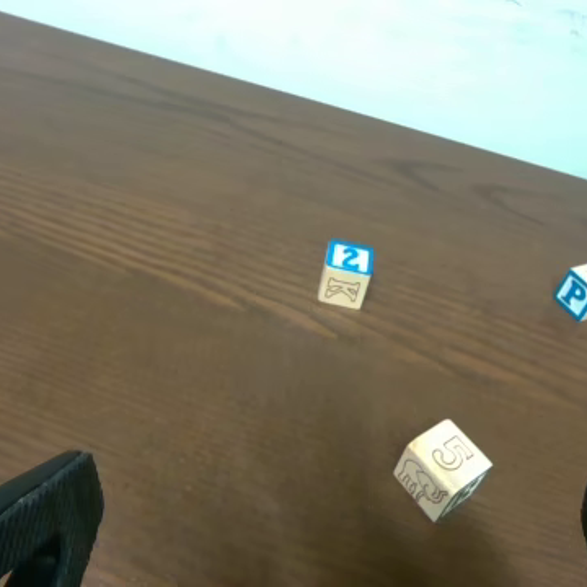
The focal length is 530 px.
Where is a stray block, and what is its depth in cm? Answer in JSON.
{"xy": [346, 274], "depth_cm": 32.9}
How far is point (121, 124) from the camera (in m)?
0.469
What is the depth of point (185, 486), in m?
0.238
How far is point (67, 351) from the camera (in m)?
0.279
